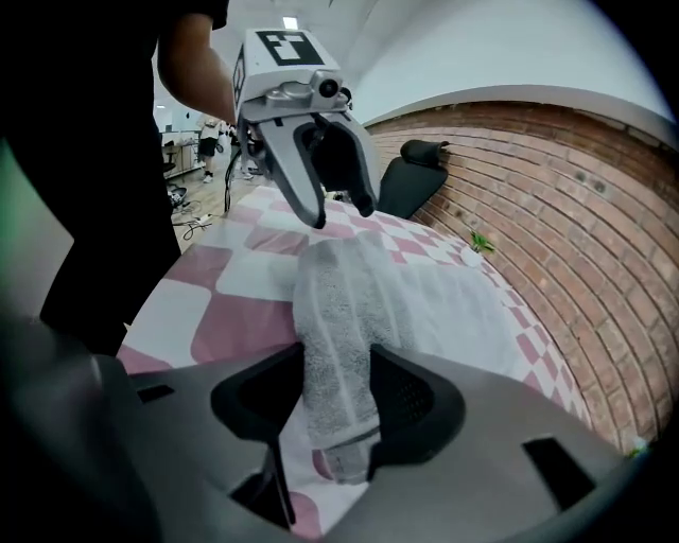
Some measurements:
Relative to the camera, the spot at <349, 217> sits at a depth of 36.4 cm.
Weighing the spot at <209, 163> against the spot at <220, 251> for camera distance, the nearer is the spot at <220, 251>.
The camera sees the spot at <366, 208> at a depth of 13.8 cm.
The 3D distance between the spot at <349, 217> and the spot at <220, 320> comes to 32.5 cm.
